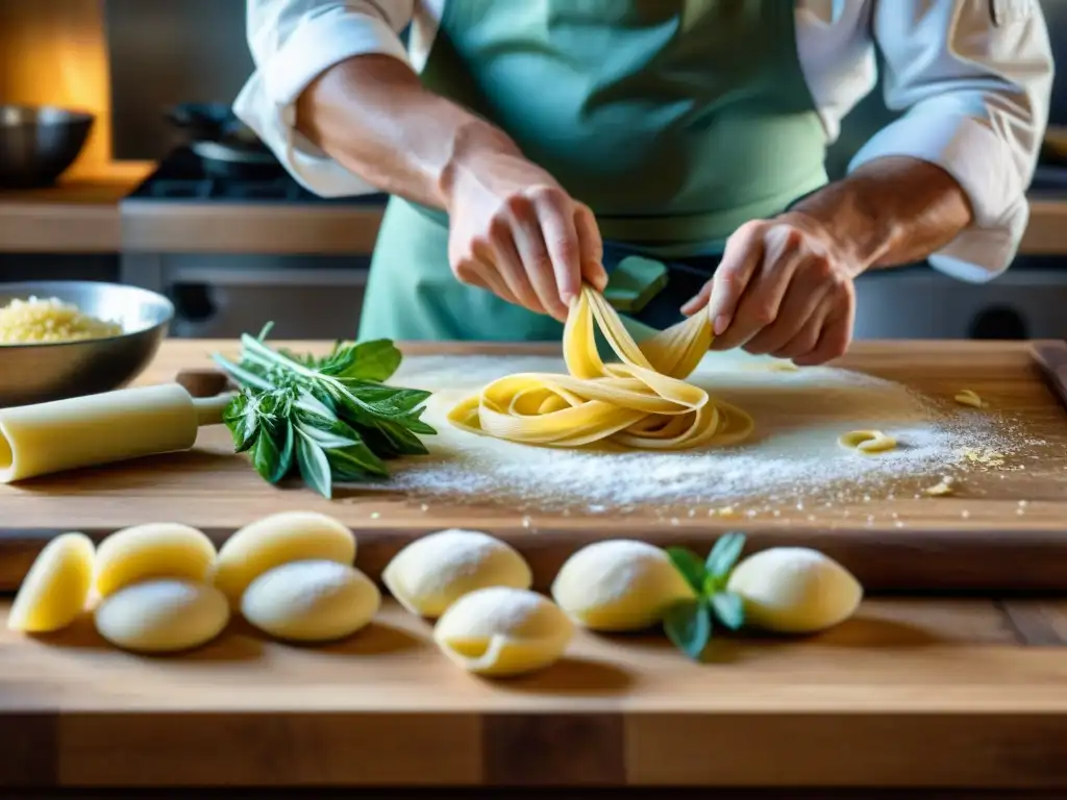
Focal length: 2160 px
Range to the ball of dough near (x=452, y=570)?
1.19 m
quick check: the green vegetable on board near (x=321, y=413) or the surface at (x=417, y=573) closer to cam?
the surface at (x=417, y=573)
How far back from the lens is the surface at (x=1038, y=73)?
1.69 m
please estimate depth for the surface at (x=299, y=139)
1.73 m
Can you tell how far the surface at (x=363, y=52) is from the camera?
1.64 m
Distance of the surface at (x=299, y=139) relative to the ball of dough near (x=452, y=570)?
0.63 m
